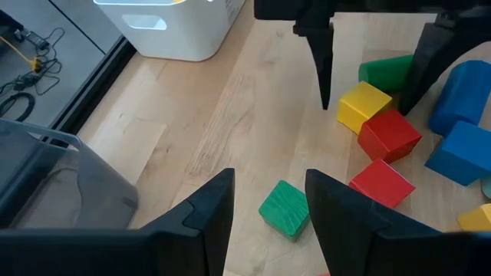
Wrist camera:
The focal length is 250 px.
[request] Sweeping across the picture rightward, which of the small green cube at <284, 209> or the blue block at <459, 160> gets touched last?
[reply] The blue block
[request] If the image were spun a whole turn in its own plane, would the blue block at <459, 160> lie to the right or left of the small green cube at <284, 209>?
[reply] Right
